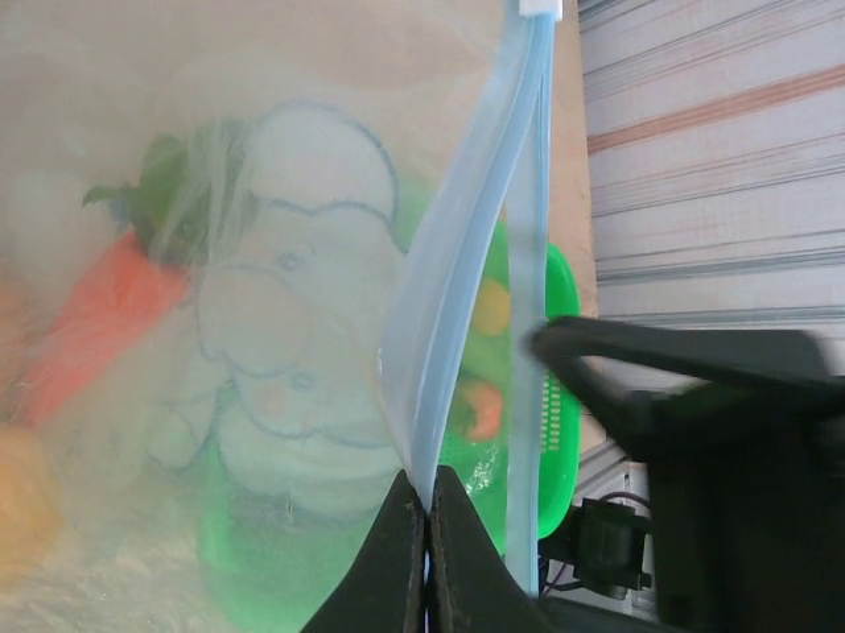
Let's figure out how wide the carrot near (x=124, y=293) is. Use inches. 1.5
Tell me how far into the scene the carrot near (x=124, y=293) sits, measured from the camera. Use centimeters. 28.2
